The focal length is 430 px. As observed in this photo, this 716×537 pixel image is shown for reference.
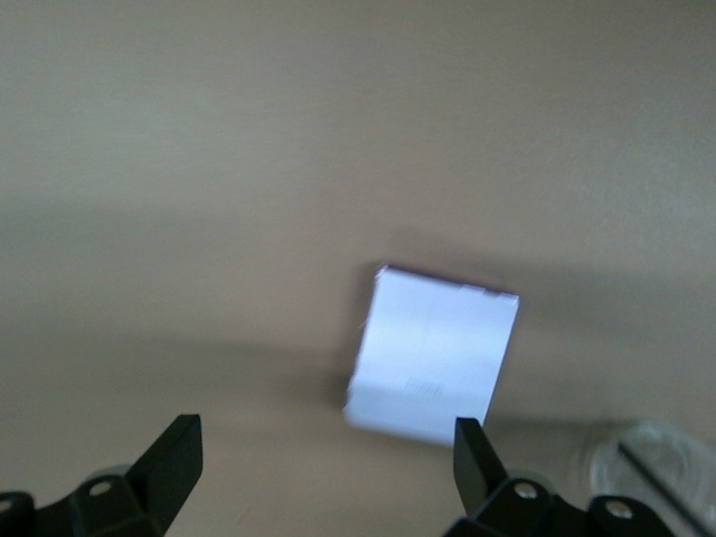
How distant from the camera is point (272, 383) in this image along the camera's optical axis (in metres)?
0.246

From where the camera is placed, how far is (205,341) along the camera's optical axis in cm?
24.4

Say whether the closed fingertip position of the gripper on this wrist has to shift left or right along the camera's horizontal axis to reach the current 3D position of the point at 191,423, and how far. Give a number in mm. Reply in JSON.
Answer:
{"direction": "left", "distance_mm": 45}

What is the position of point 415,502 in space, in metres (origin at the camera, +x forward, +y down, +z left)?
(0.255, 0.138, -0.032)

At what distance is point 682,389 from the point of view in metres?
0.240

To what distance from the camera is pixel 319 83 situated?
0.222 m

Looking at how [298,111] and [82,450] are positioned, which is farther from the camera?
[82,450]

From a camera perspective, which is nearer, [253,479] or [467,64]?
[467,64]

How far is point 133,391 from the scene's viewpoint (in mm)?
249

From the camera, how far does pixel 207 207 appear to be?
0.763 feet

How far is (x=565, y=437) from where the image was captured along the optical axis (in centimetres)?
24.7

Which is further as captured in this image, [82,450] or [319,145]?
[82,450]

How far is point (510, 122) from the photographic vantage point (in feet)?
0.727

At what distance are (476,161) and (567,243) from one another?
6.6cm

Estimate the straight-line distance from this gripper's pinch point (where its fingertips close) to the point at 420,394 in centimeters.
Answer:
8.4

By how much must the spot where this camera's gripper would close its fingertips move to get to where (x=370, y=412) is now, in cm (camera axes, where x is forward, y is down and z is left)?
(7.2, 1.8, -1.6)

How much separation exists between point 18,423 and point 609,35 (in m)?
0.389

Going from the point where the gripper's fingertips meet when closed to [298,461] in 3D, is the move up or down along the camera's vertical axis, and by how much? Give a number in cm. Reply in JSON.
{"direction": "down", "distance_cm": 5.2}

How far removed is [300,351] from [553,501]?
163 millimetres

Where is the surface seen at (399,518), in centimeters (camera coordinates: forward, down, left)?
(25.6, 14.8, -2.3)

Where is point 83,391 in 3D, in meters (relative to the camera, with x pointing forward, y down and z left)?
(0.250, 0.070, 0.162)

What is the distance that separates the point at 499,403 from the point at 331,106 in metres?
0.187

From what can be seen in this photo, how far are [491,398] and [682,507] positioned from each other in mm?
96

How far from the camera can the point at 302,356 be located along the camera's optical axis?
0.799 ft

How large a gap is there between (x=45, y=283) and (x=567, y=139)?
0.295m
